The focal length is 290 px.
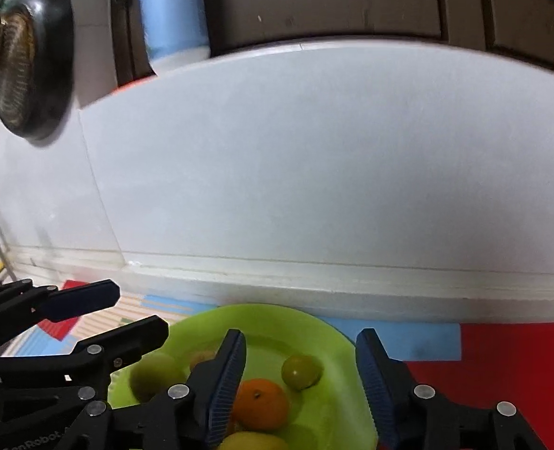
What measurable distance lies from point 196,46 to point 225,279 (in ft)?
0.75

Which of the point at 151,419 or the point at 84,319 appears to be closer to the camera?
the point at 151,419

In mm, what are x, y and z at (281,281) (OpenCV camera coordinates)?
(4, 53, 270)

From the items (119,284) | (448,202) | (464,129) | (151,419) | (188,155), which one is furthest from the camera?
(119,284)

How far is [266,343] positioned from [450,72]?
0.869 ft

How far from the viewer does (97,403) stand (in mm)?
62

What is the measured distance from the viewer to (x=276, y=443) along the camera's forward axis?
132mm

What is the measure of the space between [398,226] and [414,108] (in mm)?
96

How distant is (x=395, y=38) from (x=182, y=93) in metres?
0.19

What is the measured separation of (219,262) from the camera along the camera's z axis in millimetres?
294

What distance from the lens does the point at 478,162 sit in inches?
6.95

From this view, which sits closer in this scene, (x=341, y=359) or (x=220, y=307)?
(x=341, y=359)

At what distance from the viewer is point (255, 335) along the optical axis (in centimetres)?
25.0

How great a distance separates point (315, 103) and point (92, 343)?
19.9 centimetres

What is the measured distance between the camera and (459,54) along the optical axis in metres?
0.15

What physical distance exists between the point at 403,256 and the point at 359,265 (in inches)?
1.63

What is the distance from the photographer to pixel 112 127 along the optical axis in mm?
253

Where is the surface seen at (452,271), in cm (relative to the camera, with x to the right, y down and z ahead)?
(15.6, 3.8, 22.4)

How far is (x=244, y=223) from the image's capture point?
26.3 centimetres

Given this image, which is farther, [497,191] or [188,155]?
[188,155]

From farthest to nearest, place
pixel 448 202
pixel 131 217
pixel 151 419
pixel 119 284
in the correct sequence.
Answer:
pixel 119 284
pixel 131 217
pixel 448 202
pixel 151 419

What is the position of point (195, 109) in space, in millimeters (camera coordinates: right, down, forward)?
(-68, -97, 223)

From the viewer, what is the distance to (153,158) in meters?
0.26
